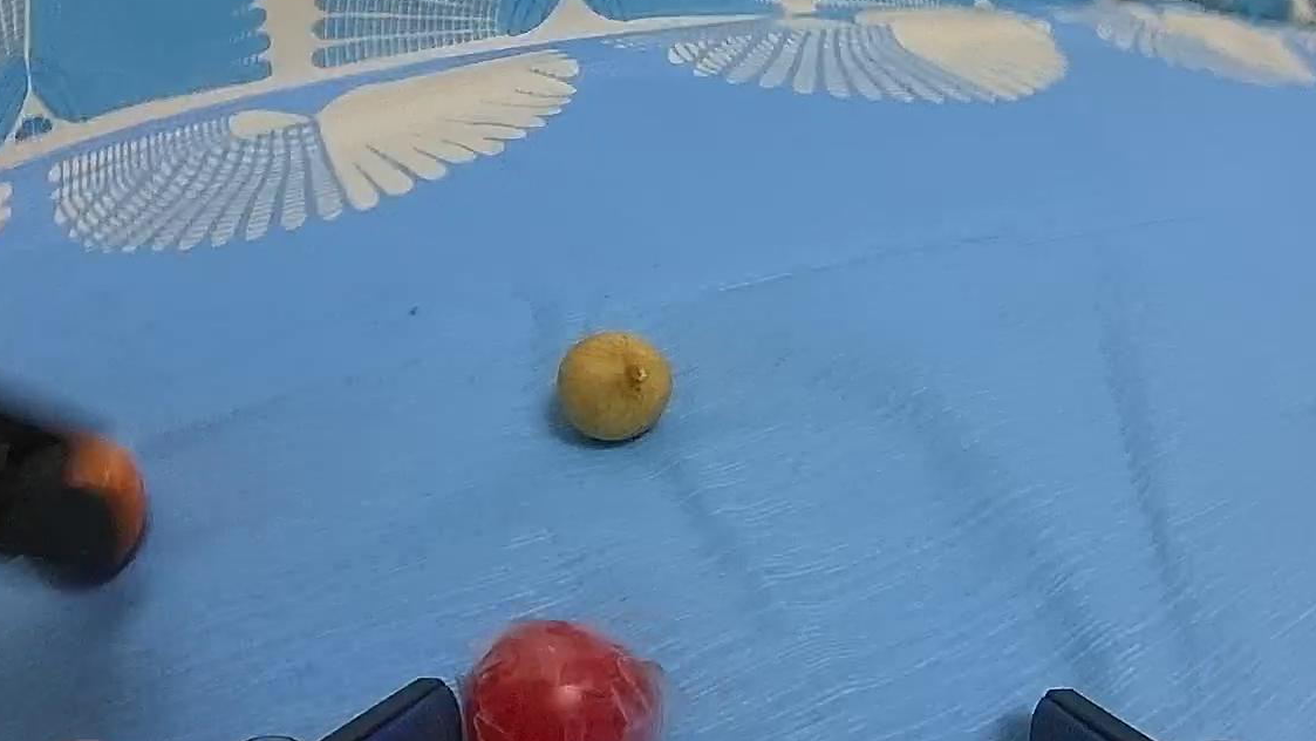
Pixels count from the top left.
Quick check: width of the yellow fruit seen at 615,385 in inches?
I'd estimate 1.1 inches.
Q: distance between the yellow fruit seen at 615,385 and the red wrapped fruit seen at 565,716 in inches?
Around 3.6 inches.
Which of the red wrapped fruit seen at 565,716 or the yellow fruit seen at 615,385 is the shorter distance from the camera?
I'd say the red wrapped fruit.
